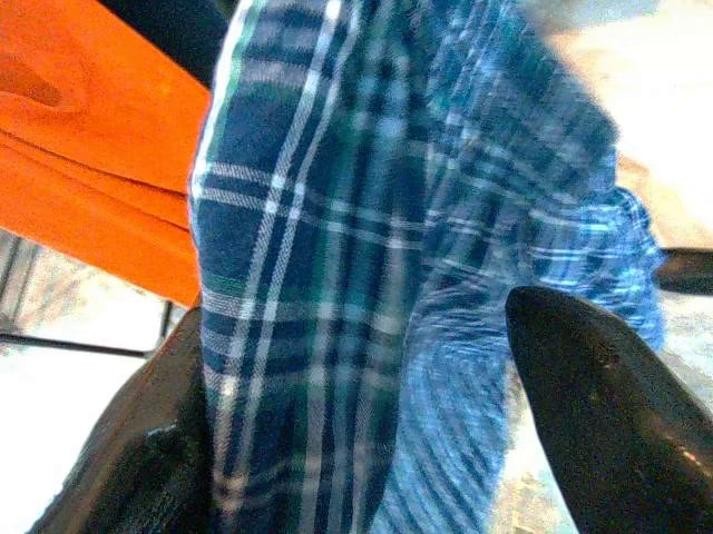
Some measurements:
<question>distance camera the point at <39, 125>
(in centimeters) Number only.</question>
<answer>47.6</answer>
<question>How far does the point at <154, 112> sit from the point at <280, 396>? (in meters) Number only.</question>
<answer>0.543</answer>
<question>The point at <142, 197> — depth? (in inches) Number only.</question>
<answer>23.0</answer>
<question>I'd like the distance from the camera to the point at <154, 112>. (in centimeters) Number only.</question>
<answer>51.9</answer>
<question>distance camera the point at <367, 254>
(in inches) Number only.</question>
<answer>3.1</answer>
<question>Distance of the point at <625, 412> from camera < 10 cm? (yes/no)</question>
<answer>Yes</answer>
